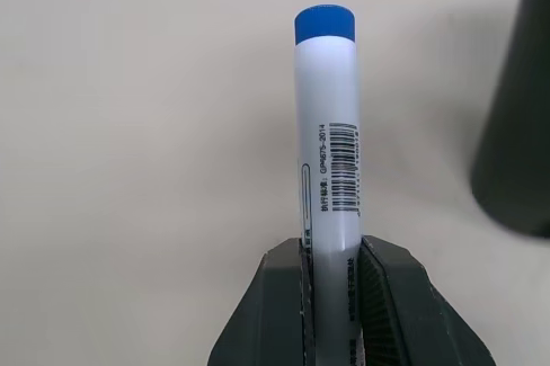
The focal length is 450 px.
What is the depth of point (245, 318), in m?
0.07
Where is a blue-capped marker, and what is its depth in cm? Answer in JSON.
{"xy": [326, 51], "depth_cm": 9.3}
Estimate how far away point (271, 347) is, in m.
0.06
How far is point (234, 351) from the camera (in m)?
0.07
